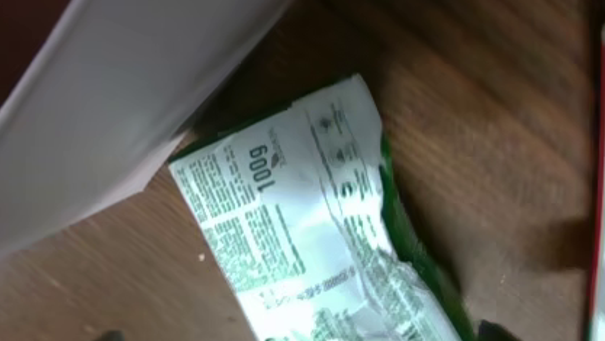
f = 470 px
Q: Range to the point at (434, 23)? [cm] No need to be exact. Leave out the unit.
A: 14
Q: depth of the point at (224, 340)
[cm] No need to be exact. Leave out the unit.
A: 16
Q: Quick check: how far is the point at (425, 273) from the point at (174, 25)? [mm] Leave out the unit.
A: 84
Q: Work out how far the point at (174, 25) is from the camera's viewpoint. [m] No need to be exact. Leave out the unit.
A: 0.08
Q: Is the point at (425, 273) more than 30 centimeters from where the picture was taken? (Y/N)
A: N
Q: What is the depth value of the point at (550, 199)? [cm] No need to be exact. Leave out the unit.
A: 14
